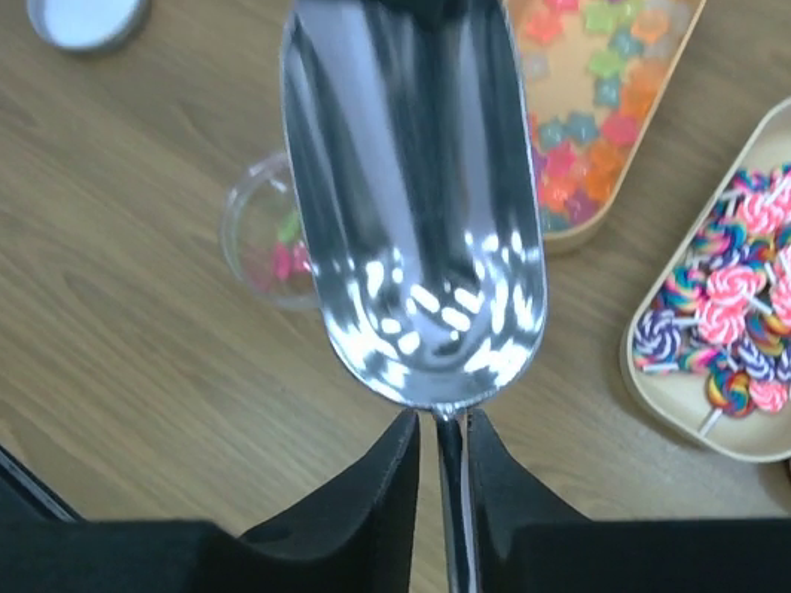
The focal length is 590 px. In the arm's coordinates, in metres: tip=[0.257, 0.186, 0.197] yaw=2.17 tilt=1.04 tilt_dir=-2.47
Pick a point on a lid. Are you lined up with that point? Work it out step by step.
Lid: at (76, 17)
Going straight down, the gripper lands at: (441, 423)
Error right in the picture ≈ -0.284 m
Error up in the picture ≈ 0.290 m
Picture right, in the arm's axes = (cos(yaw), sin(yaw)) = (cos(2.17), sin(2.17)) = (-0.564, 0.826)
Picture up, in the arm's axes = (-sin(yaw), cos(yaw)) = (-0.826, -0.564)
Move = error right · picture right + error up · picture up = -0.284 · (-0.564, 0.826) + 0.290 · (-0.826, -0.564) = (-0.079, -0.398) m
New position = tip + move = (0.257, 0.186) + (-0.079, -0.398) = (0.178, -0.212) m
Length of the move = √((-0.079)² + (-0.398)²) = 0.406 m
Lined up (within 0.02 m)? 0.406 ≥ 0.02, so no
